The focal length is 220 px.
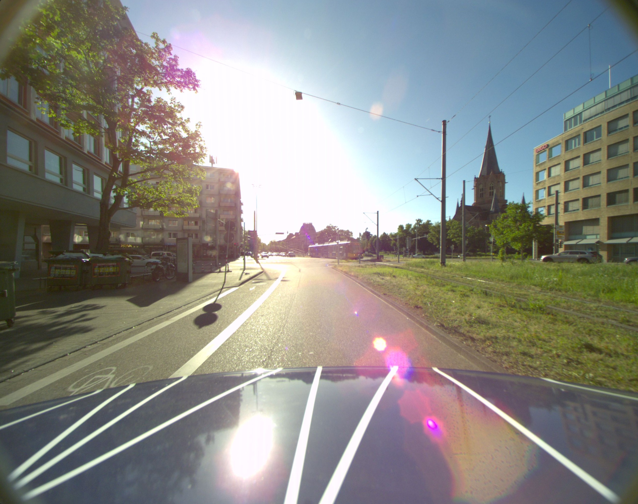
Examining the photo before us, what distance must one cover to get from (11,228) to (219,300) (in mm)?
15339

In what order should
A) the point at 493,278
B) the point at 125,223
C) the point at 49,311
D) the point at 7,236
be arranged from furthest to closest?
the point at 125,223
the point at 7,236
the point at 493,278
the point at 49,311

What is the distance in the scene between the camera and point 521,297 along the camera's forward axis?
765 cm

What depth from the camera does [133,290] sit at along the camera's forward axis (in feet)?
32.3

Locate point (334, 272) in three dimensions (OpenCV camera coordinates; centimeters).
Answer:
(108, 142, 1755)

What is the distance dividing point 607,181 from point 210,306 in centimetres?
5444

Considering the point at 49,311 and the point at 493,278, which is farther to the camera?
the point at 493,278

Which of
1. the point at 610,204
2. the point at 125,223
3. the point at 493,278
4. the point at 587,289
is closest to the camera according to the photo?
the point at 587,289

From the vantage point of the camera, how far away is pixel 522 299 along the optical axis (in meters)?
7.25

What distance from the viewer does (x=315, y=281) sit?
12237 mm

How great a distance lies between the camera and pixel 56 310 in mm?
6585

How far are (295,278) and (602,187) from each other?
49.4 meters

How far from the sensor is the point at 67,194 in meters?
13.7

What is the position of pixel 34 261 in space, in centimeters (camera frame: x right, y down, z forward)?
(-2457, 60, 1925)

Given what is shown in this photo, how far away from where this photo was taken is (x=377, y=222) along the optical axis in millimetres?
32614

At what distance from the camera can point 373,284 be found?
10.0 metres

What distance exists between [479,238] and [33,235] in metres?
96.2

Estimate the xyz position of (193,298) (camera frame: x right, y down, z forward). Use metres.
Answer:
(-4.77, 1.65, 8.41)

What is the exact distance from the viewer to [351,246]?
36.7m

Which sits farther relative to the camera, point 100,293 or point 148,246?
point 148,246

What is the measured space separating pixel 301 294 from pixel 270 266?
1668 centimetres

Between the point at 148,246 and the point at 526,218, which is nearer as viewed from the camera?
the point at 526,218

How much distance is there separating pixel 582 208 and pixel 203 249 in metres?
70.7
